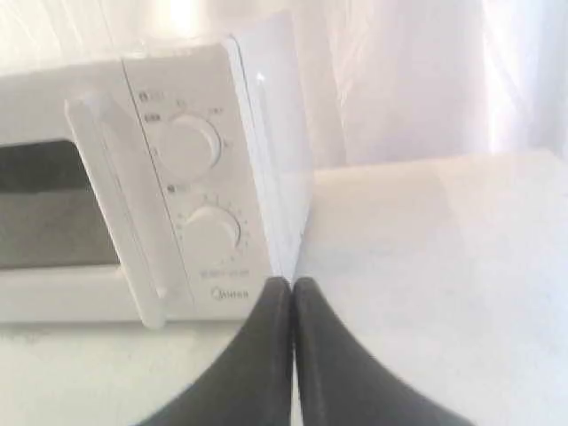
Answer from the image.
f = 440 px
Pushing it toward the image centre, which direction does the microwave @ (156, 166) go: right or left?

right

Would turning the camera left reduce the error in centring the microwave @ (156, 166)?

yes

